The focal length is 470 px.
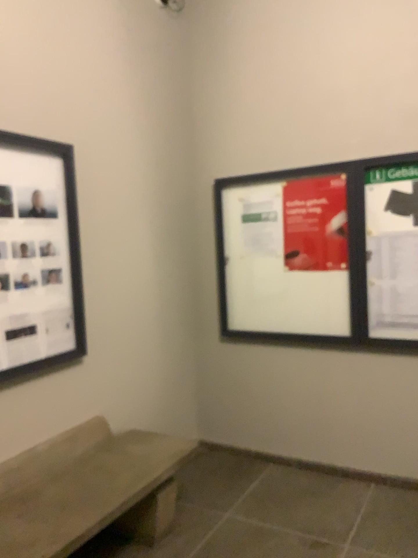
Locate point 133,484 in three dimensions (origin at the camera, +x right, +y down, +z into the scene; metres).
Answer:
(-0.34, 0.97, 2.15)

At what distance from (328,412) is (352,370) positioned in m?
0.33

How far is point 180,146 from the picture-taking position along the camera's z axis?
349cm

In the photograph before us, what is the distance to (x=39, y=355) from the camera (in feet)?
7.68

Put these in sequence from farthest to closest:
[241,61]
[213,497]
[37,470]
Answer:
[241,61] → [213,497] → [37,470]

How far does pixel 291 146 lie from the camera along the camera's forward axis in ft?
10.1

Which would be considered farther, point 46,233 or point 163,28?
point 163,28

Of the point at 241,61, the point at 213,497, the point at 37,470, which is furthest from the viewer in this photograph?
the point at 241,61

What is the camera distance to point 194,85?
3.42 metres

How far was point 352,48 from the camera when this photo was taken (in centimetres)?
283

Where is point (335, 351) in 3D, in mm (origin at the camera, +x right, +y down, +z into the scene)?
(816, 500, 3018)

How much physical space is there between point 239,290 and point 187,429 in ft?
3.74

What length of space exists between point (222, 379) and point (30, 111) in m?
2.18

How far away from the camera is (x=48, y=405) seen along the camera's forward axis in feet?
7.82

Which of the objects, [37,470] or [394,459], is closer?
[37,470]

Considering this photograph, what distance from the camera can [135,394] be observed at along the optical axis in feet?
9.85

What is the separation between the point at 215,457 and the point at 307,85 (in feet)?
8.50

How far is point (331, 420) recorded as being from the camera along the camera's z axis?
3062 mm

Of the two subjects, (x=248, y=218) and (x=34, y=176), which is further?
(x=248, y=218)

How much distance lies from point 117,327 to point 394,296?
5.52ft

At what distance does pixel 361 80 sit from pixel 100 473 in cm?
261

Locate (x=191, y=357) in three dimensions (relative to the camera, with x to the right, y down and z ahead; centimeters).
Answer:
(-12, 64, 356)

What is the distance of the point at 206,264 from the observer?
11.2 ft
